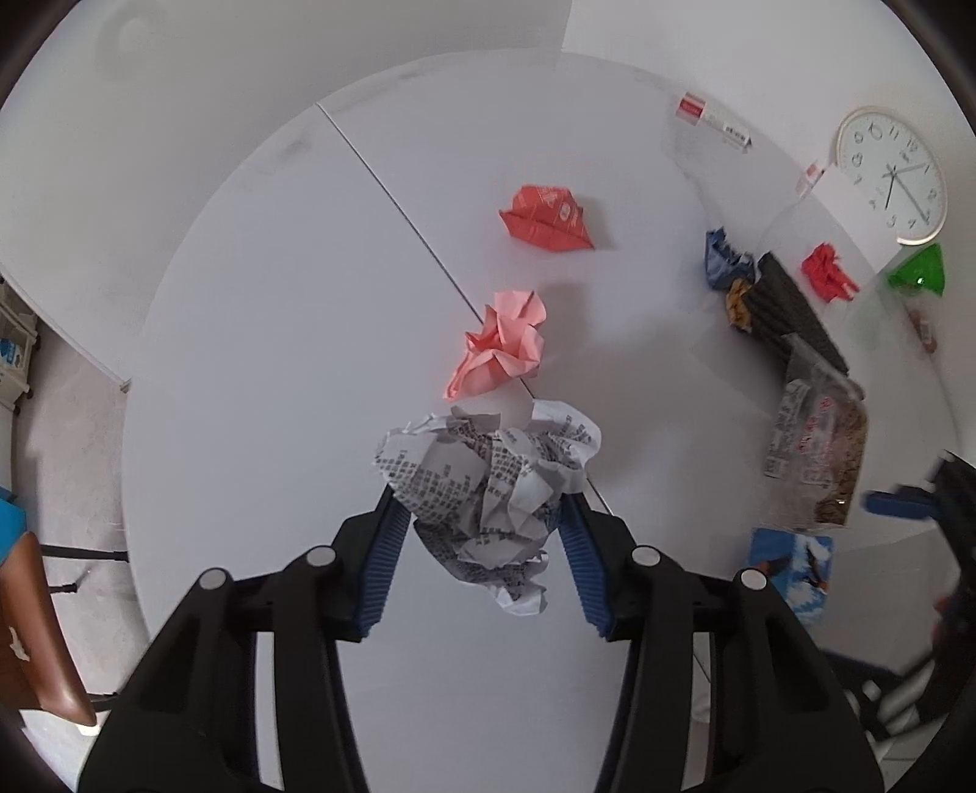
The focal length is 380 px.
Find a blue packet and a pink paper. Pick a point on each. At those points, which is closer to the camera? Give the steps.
Blue packet: at (726, 265), depth ≈ 20.3 cm
Pink paper: at (506, 351), depth ≈ 16.4 cm
Comparison: 16.4 < 20.3
Closer to the camera: pink paper
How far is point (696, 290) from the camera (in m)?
0.22
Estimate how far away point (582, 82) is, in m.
0.38
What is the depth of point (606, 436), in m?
0.17
